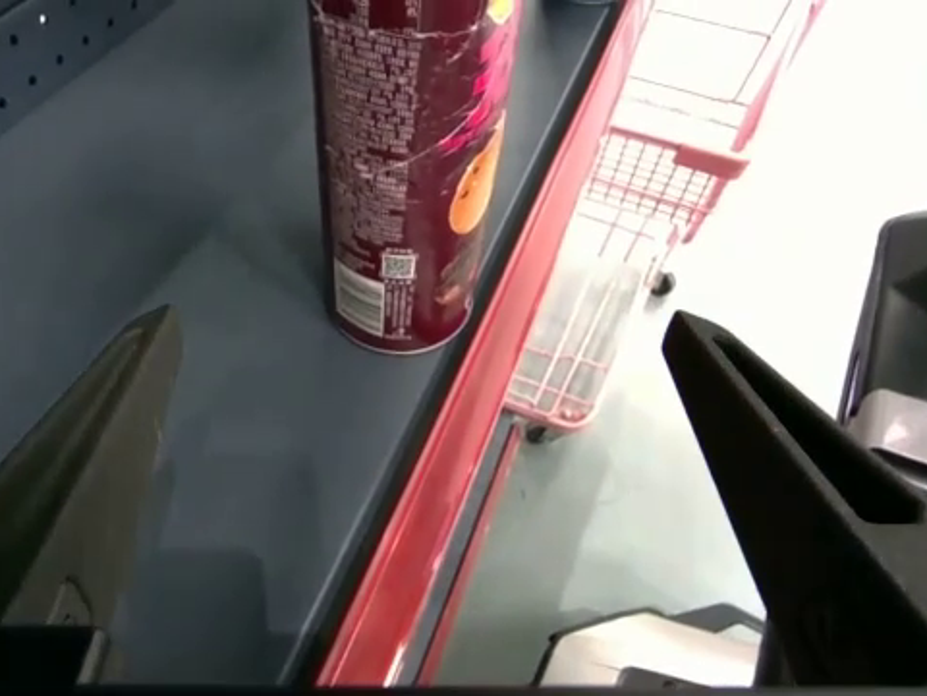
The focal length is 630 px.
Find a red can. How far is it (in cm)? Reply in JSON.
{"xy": [412, 57], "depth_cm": 16.8}
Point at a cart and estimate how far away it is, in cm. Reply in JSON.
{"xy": [647, 200], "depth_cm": 78.7}
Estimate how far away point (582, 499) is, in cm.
118.7
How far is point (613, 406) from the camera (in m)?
1.30
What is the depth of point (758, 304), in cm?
143.2
